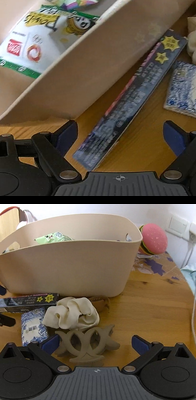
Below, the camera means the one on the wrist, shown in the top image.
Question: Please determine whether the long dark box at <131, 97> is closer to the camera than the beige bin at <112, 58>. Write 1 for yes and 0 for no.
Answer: 0

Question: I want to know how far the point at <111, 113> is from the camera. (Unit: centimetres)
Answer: About 16.2 cm.

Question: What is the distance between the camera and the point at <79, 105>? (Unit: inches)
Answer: About 5.9 in.

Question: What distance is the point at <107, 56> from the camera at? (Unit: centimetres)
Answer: About 10.8 cm.

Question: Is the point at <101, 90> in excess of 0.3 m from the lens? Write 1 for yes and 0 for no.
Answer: 0

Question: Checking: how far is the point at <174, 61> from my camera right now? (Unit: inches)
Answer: About 6.3 in.

